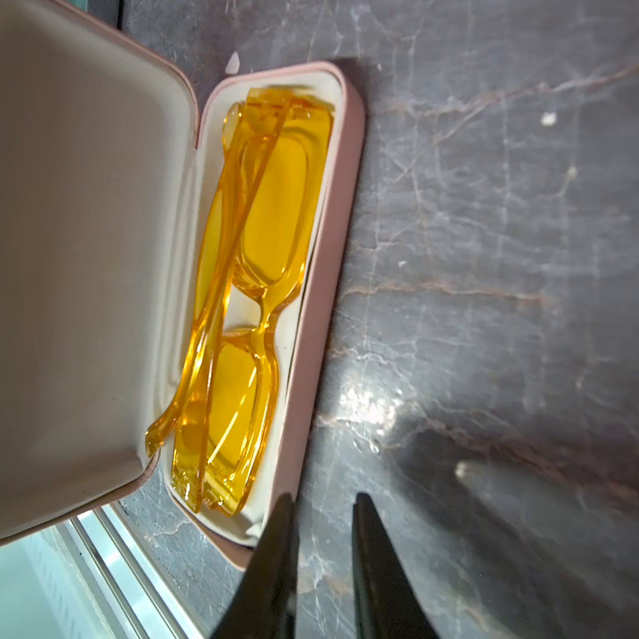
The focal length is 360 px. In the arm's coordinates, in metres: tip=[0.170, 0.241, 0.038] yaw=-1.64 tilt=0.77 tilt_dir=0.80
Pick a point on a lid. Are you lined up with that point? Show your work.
Lid: at (74, 124)
Where the gripper would land if lowered straight down: (375, 479)
Gap right in the image ≈ -0.071 m
Gap up in the image ≈ 0.105 m
Image right, in the arm's axes = (cos(yaw), sin(yaw)) = (cos(-1.64), sin(-1.64)) = (-0.069, -0.998)
Image up, in the arm's axes = (-sin(yaw), cos(yaw)) = (0.998, -0.069)
Move = gap right × image right + gap up × image up = -0.071 × (-0.069, -0.998) + 0.105 × (0.998, -0.069) = (0.110, 0.064) m
Target = tip + move = (0.170, 0.241) + (0.110, 0.064) = (0.280, 0.305) m
Distance to move = √(0.110² + 0.064²) = 0.127 m
Lined up (within 0.02 m)? 0.127 ≥ 0.02, so no
